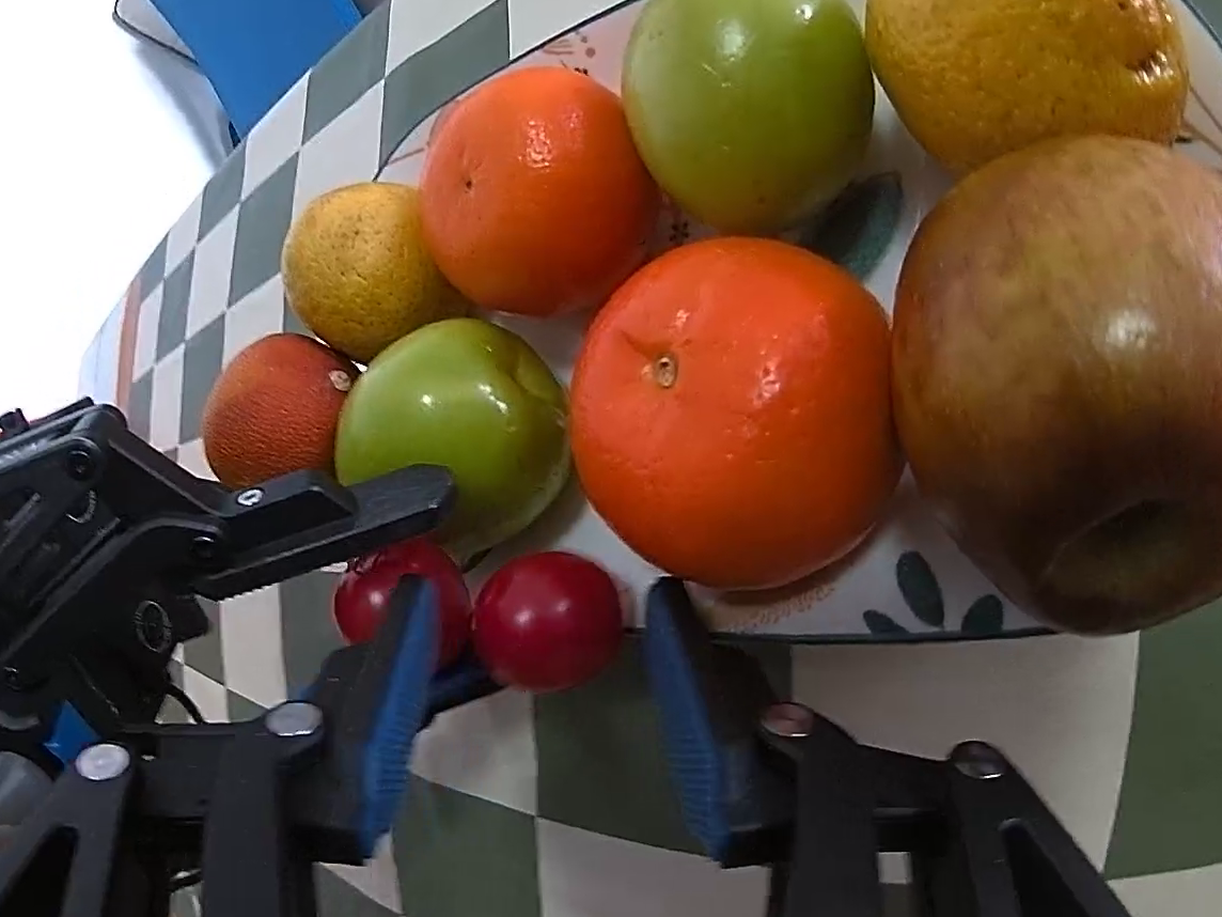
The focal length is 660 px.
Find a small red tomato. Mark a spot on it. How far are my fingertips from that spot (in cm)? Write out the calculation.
Where the fingertips would meet: pixel (543, 604), depth ≈ 12.9 cm
Small red tomato: pixel (545, 622), depth ≈ 12.8 cm
Ahead = object depth - fingertip depth = 12.8 - 12.9 = -0.1 cm
Right of the fingertips ≈ 0.0 cm
Down from the fingertips ≈ 0.3 cm
Straight-line distance = √(ahead² + right² + down²) = √((-0.1)² + 0.0² + 0.3²) = 0.3 cm
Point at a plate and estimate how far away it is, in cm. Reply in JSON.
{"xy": [907, 584], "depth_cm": 9.9}
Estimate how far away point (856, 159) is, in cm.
10.4
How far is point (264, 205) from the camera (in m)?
0.341
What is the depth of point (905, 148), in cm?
11.6
